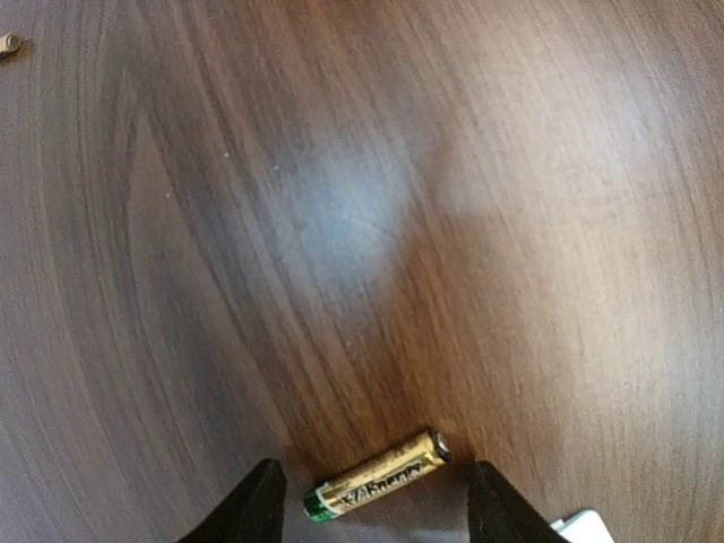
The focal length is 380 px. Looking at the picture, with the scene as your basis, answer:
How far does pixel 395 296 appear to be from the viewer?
0.09m

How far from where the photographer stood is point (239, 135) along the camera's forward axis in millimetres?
95

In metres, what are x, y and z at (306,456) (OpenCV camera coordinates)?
(-0.019, 0.049, 0.100)

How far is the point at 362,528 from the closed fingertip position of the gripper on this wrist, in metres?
0.02

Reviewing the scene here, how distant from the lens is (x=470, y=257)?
0.09 meters

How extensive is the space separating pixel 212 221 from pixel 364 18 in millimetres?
71

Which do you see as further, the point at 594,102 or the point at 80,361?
the point at 80,361

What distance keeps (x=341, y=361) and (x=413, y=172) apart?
0.05m

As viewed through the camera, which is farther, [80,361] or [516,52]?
[80,361]

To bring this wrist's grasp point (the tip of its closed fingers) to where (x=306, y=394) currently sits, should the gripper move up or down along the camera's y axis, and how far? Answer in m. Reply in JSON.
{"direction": "up", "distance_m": 0.023}

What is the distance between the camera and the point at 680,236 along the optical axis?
84 millimetres

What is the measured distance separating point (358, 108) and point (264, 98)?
0.088 feet

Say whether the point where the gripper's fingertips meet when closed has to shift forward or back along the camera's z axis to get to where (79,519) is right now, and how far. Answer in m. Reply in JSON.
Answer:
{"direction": "forward", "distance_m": 0.024}

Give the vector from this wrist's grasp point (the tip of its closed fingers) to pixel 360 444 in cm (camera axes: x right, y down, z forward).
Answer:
(-0.4, -0.9, 0.5)

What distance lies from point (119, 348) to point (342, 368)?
0.07 metres

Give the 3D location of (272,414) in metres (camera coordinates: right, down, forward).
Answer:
(-0.028, 0.037, 0.100)

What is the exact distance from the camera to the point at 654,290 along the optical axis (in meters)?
0.09

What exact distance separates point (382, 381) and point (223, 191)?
0.218 feet

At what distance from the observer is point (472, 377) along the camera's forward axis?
94mm

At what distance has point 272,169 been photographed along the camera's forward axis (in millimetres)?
95

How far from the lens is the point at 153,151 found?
99 mm

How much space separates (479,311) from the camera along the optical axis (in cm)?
9.2

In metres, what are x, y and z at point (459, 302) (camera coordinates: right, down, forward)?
(0.022, 0.005, 0.093)

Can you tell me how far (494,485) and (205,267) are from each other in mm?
93
